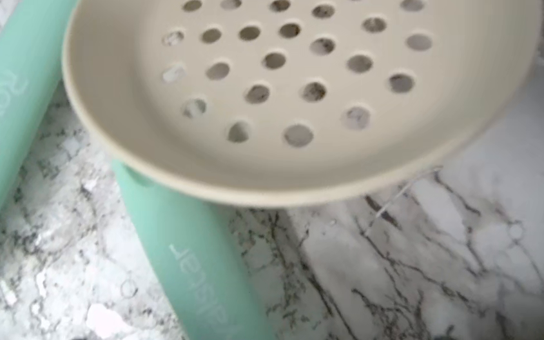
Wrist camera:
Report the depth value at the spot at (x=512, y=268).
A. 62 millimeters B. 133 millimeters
B
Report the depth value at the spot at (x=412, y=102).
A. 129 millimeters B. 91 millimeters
B
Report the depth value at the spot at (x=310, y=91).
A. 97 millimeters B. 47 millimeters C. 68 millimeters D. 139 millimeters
A
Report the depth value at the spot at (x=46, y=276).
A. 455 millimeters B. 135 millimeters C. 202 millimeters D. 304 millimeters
B
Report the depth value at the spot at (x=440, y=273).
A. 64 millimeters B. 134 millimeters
B
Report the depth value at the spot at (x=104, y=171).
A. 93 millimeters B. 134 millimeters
B
